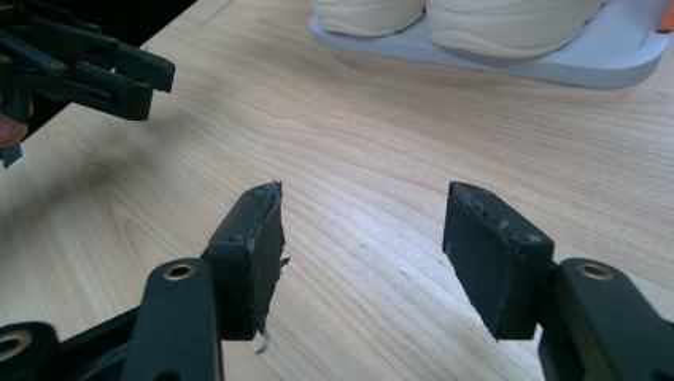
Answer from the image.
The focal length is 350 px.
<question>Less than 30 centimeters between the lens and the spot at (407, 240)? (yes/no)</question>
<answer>Yes.</answer>
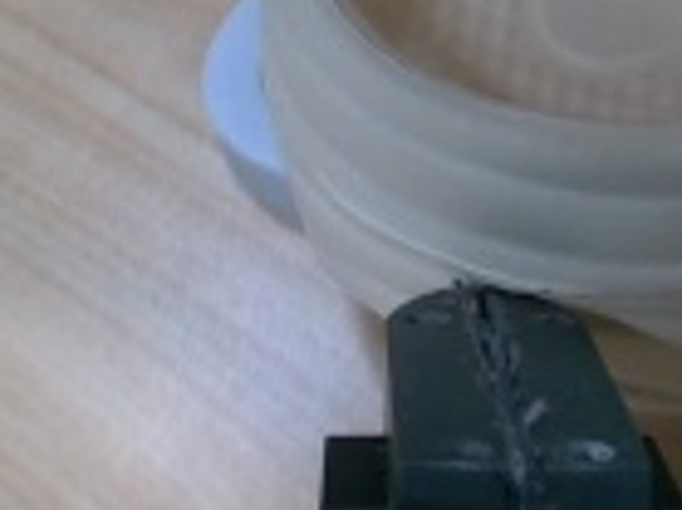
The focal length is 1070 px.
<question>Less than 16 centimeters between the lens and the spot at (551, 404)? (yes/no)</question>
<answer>Yes.</answer>
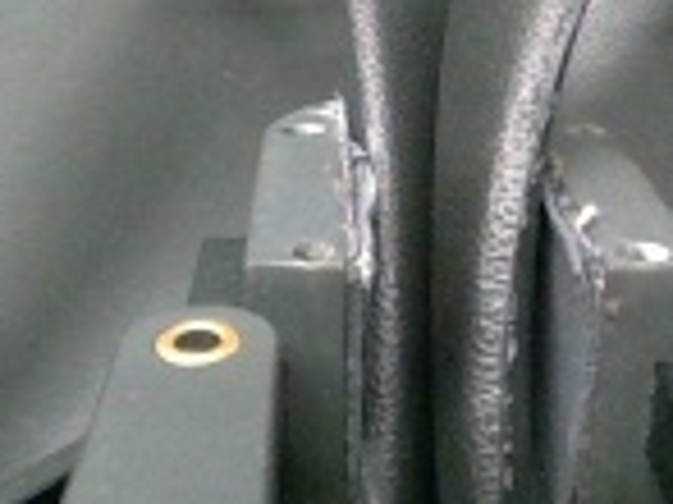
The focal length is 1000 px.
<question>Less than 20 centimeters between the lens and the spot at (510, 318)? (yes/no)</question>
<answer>Yes.</answer>
